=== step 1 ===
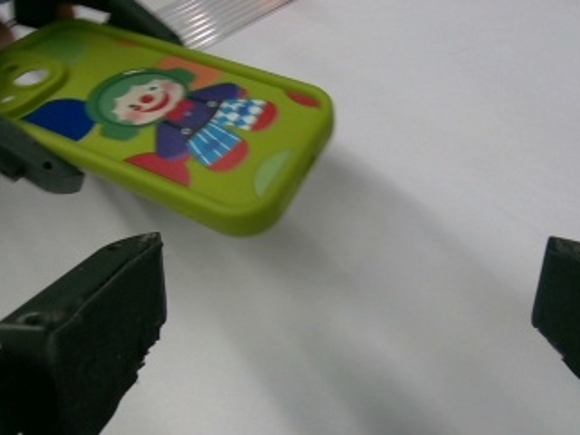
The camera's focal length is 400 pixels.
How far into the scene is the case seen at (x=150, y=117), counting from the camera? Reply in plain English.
The estimated depth of the case seen at (x=150, y=117) from the camera is 15.7 cm.
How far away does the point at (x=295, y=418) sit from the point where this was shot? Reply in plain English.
The camera sees the point at (x=295, y=418) at a depth of 16.5 cm.
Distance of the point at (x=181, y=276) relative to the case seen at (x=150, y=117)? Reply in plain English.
The 3D distance between the case seen at (x=150, y=117) and the point at (x=181, y=276) comes to 9.2 cm.
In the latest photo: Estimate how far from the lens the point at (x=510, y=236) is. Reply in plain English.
The camera sees the point at (x=510, y=236) at a depth of 19.6 cm.
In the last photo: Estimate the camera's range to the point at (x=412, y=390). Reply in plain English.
The point at (x=412, y=390) sits 16.3 cm from the camera.
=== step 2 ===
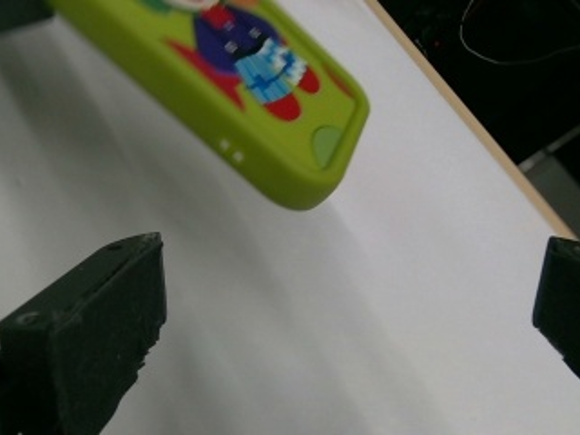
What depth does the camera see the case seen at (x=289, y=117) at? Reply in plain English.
The estimated depth of the case seen at (x=289, y=117) from the camera is 11.3 cm.
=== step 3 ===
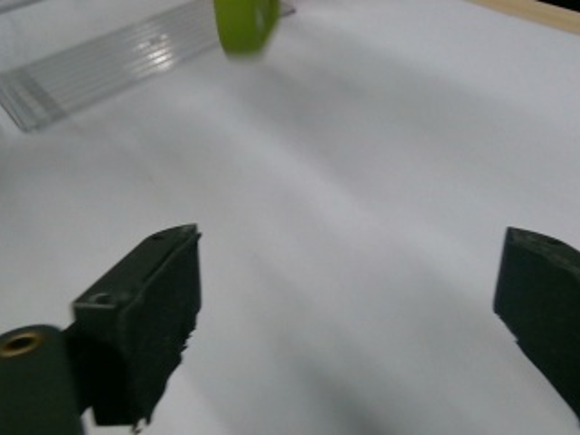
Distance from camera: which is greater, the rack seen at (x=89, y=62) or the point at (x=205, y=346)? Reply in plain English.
For the rack seen at (x=89, y=62) versus the point at (x=205, y=346), the deeper object is the rack seen at (x=89, y=62).
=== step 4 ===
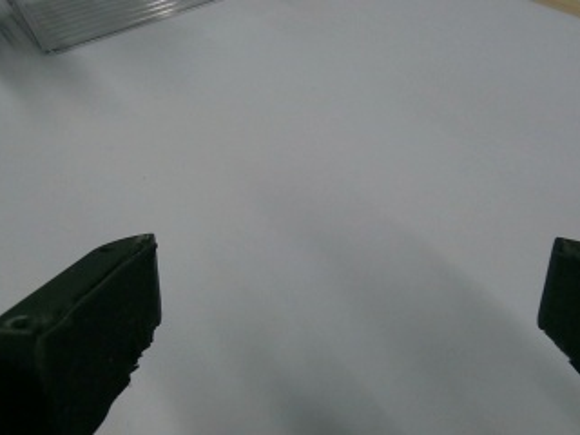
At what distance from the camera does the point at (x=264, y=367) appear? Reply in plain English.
The camera is separated from the point at (x=264, y=367) by 15.3 cm.
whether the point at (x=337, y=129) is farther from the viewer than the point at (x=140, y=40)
No.
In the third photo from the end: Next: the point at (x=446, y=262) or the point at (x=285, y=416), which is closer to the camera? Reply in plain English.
Between the point at (x=446, y=262) and the point at (x=285, y=416), the lens is nearest to the point at (x=285, y=416).
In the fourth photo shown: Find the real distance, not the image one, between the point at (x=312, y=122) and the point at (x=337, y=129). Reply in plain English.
The distance of the point at (x=312, y=122) from the point at (x=337, y=129) is about 1.7 cm.
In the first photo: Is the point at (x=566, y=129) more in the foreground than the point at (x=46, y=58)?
No.
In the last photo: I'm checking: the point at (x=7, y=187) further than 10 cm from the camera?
Yes.
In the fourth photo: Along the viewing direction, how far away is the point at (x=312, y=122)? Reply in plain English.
Relative to the camera, the point at (x=312, y=122) sits at a depth of 24.3 cm.
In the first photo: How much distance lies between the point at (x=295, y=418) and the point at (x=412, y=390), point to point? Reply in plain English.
The straight-line distance between the point at (x=295, y=418) and the point at (x=412, y=390) is 5.0 cm.
